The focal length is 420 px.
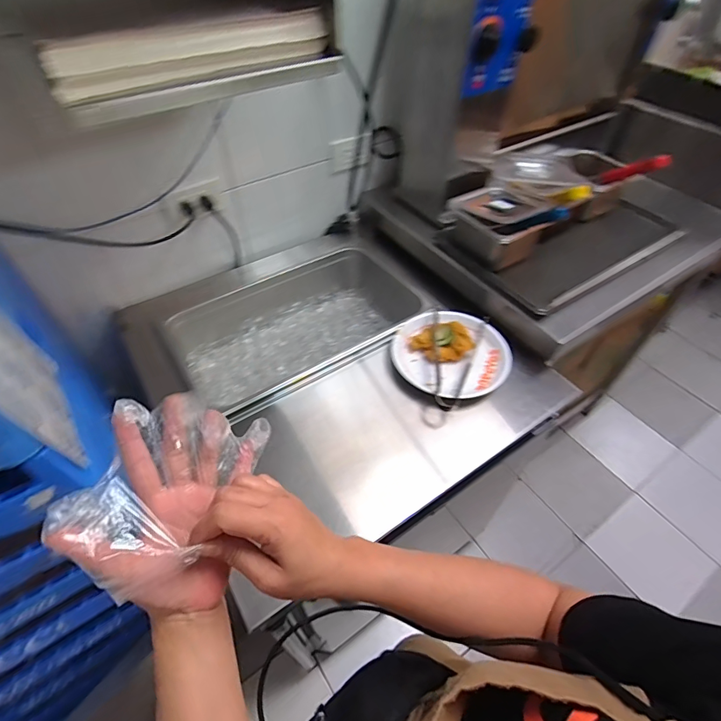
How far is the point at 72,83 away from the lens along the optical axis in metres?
0.418

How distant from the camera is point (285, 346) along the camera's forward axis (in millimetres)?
954

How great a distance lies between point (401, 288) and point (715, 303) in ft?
5.676

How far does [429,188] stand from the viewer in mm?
946

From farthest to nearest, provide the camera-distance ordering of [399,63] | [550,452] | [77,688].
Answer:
[550,452], [77,688], [399,63]

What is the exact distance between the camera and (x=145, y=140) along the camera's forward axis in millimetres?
741

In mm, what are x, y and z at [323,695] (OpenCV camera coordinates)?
(-99, 891, 1104)

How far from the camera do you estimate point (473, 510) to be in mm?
1363

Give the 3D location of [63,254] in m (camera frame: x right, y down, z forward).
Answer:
(-0.588, -0.209, 0.822)

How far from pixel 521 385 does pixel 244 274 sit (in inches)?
28.09

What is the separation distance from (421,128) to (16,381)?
2.755 feet

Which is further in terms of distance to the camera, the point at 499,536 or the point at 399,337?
the point at 499,536

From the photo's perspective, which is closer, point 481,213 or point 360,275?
point 481,213

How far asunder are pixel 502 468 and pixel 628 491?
0.480m

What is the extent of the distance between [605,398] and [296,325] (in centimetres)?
134.0

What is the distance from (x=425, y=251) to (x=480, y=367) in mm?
320

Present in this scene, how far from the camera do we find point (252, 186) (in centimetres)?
90.2

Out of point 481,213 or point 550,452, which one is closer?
point 481,213

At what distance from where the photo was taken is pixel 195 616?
1.017ft

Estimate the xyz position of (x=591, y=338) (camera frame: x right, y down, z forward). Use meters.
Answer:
(0.609, -0.058, 1.097)

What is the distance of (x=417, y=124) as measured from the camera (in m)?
0.886

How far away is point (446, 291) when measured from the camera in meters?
0.997

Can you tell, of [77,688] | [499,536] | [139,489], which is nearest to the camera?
[139,489]
